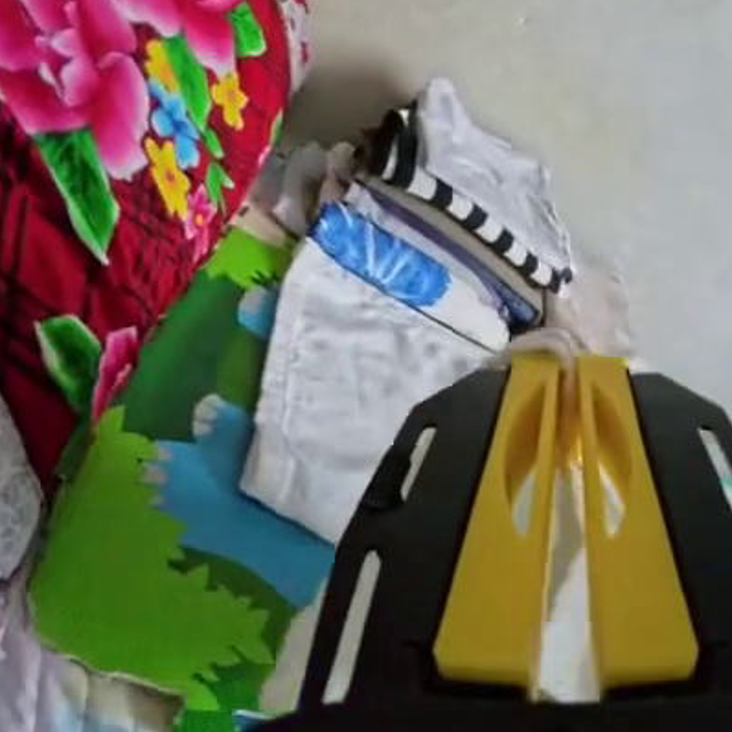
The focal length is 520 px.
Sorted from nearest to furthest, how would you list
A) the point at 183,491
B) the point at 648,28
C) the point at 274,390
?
the point at 183,491
the point at 274,390
the point at 648,28

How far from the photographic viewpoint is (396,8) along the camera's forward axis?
897 millimetres

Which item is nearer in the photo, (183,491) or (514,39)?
(183,491)

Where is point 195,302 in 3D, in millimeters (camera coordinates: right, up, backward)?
(-188, 65, -573)

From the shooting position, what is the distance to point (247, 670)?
342mm

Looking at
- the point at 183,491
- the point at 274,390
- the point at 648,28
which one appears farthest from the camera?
the point at 648,28

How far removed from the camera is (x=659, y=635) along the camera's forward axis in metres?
0.056

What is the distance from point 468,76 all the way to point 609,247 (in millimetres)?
562

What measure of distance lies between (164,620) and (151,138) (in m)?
0.385

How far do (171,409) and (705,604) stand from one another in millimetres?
454

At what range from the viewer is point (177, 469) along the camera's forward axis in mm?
420

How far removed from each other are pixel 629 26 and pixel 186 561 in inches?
46.41

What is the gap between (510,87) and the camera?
97.3 cm

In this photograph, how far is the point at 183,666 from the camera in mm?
321

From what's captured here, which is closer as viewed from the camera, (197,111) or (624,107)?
(197,111)

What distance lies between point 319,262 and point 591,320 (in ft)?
1.878

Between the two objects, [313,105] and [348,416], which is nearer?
[348,416]

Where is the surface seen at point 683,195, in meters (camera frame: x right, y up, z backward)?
(0.764, 0.437, -1.078)

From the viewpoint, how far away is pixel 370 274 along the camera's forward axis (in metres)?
0.819

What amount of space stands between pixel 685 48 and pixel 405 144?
71.6 centimetres

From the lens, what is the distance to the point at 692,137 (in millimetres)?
980

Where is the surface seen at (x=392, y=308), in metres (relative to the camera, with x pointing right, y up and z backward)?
(0.040, 0.090, -0.823)

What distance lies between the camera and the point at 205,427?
0.468 m
